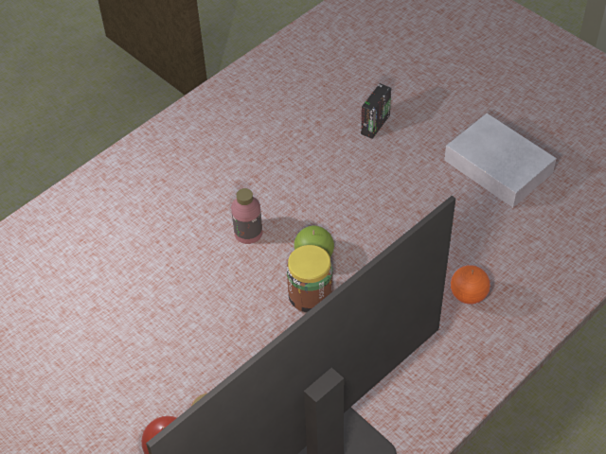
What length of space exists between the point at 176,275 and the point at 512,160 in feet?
2.228

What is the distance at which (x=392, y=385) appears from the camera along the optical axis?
1.879 metres

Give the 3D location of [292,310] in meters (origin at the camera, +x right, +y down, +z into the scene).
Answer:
(-0.020, 0.150, 1.979)

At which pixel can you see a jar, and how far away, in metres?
(309, 276), 1.894 metres

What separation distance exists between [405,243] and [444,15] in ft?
3.521

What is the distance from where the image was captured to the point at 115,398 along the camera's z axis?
1878 millimetres

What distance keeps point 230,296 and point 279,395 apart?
1.676 ft

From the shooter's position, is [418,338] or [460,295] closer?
[418,338]

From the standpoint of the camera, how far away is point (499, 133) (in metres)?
2.170

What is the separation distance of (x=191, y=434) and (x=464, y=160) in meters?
0.960

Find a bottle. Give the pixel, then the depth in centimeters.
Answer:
[246, 217], 201.2 centimeters

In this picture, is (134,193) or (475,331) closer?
(475,331)

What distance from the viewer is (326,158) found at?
2.202m

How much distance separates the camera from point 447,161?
2184 millimetres

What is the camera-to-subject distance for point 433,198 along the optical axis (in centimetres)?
213.2

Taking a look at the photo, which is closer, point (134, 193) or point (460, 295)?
point (460, 295)

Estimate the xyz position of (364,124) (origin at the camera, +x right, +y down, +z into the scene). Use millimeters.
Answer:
(122, -206, 2211)

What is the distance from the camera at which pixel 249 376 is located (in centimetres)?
140.9

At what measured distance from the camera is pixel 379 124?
2230 millimetres
